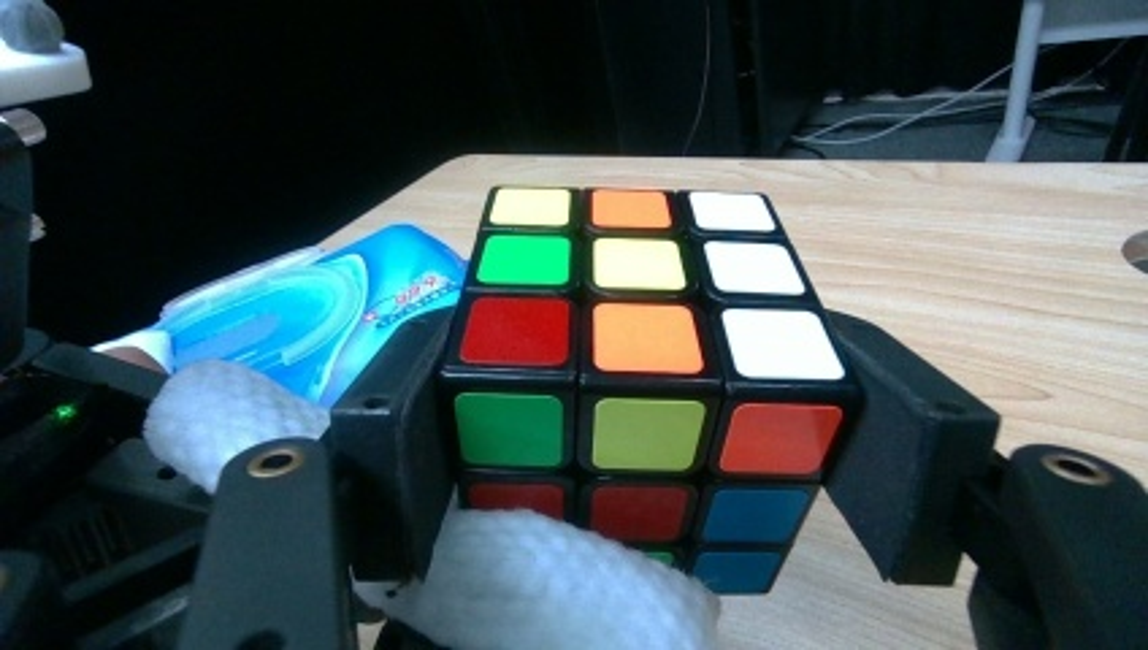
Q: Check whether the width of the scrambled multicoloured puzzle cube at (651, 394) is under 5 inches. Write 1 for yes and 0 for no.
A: 1
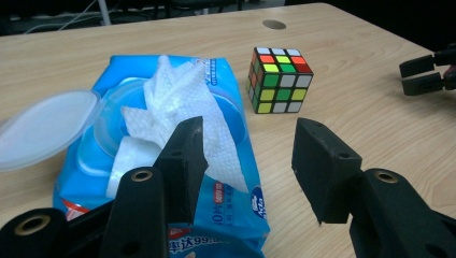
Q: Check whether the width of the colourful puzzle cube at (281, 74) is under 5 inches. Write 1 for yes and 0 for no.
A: 1
